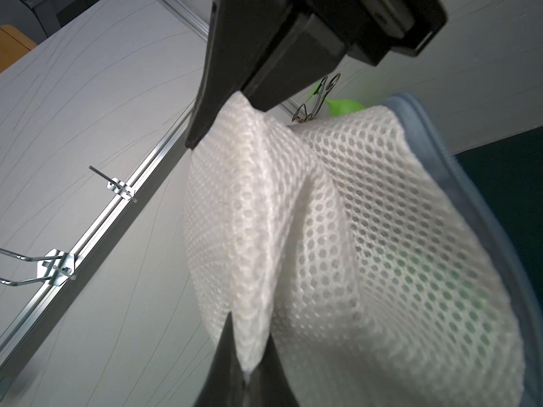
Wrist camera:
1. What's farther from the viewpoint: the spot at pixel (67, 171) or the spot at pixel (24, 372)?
The spot at pixel (67, 171) is deeper.
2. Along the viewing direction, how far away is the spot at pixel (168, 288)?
The camera is 0.507 meters from the spot at pixel (168, 288).
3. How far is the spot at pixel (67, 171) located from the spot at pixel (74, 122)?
Approximately 0.113 meters.
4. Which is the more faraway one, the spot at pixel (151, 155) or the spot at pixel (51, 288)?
The spot at pixel (151, 155) sits farther back.
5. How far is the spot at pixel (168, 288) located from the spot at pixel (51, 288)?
0.212 meters
